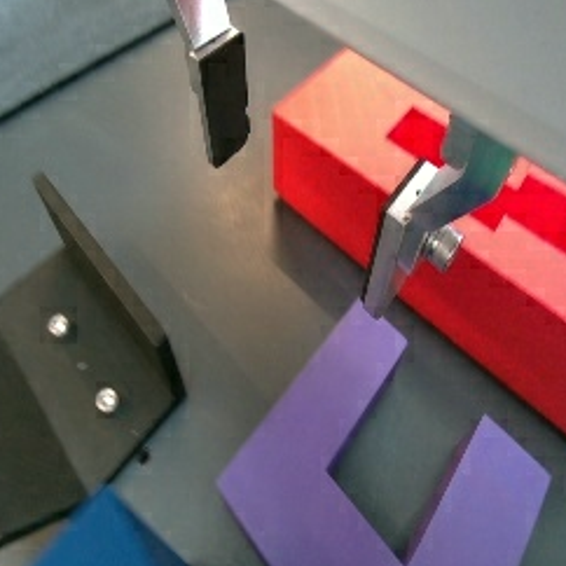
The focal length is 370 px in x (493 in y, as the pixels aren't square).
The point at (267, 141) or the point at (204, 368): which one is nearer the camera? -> the point at (204, 368)
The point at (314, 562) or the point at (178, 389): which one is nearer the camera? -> the point at (314, 562)
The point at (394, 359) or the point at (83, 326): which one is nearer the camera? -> the point at (394, 359)
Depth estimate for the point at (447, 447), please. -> 18.6 centimetres
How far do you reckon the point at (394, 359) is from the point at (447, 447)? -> 4.9 centimetres
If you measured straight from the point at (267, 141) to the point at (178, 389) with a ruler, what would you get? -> 17.5 centimetres
